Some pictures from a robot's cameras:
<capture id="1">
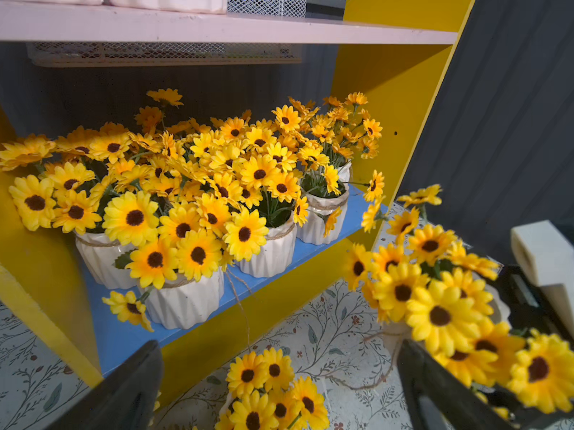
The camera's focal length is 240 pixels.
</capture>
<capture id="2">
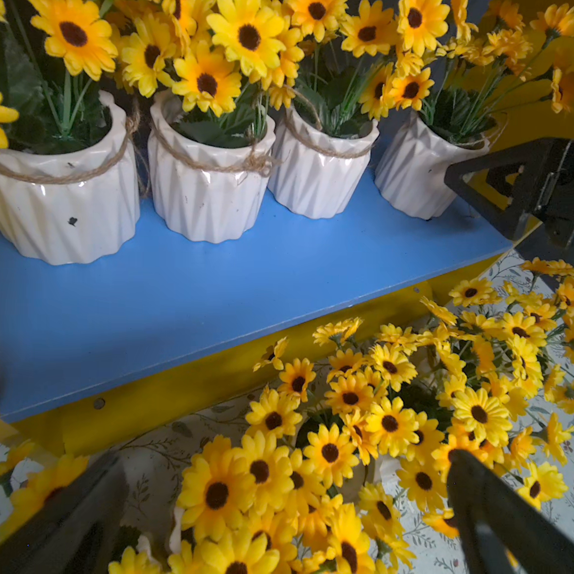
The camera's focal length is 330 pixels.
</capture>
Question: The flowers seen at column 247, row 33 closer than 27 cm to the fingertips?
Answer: Yes

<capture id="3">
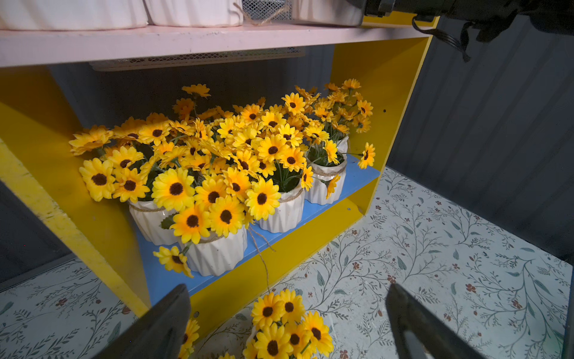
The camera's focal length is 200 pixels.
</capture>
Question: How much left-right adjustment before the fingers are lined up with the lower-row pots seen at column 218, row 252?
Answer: Left by 8.6 cm

